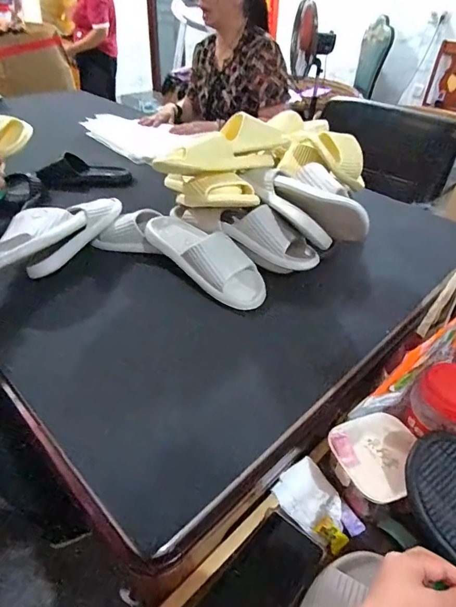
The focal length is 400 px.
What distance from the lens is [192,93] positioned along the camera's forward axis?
169.3 cm

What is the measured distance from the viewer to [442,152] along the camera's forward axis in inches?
47.77

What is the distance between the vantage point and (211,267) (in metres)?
0.65

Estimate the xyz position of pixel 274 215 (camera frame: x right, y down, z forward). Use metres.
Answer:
(0.082, -0.155, 0.702)

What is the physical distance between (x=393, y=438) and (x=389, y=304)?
239 millimetres

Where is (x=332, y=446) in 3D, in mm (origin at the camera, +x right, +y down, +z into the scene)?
(134, 183, 511)

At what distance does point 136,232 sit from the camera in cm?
75.3

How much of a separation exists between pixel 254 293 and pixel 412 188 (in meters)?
0.88

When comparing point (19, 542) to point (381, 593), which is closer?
point (381, 593)

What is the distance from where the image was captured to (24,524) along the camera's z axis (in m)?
0.95

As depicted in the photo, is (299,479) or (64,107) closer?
(299,479)

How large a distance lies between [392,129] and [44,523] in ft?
4.83

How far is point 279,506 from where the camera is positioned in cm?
50.9

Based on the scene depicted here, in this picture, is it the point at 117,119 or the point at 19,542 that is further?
the point at 117,119

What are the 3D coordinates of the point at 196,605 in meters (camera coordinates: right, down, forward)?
(-0.033, 0.320, 0.423)

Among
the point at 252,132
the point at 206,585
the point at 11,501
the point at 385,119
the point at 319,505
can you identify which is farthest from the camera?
the point at 385,119

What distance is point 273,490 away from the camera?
52.4 centimetres

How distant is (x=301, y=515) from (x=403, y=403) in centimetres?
21.9

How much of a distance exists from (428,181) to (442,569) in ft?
3.81

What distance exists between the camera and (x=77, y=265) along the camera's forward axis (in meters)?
0.70

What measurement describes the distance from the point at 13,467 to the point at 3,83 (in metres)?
2.35

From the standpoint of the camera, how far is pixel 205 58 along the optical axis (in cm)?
153.5

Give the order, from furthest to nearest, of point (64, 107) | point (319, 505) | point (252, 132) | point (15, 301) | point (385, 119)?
point (64, 107), point (385, 119), point (252, 132), point (15, 301), point (319, 505)
